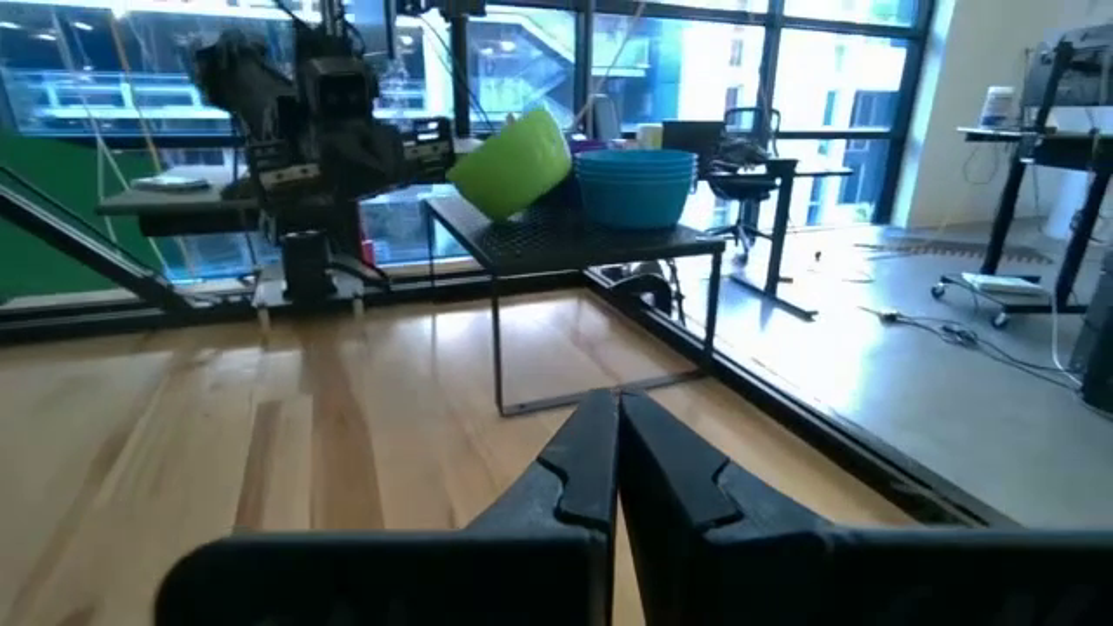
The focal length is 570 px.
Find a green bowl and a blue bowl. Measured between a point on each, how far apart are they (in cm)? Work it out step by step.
Green bowl: at (519, 164), depth ≈ 53.3 cm
Blue bowl: at (628, 206), depth ≈ 52.0 cm
Offset across the image ≈ 11.0 cm
Depth offset = 53.3 − 52.0 = 1.3 cm
Distance = √(offset across the image² + depth offset²) = √(11.0² + 1.3²) = 11.1 cm
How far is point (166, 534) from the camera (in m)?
0.345
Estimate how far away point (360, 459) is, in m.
0.421
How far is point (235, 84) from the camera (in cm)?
64.2
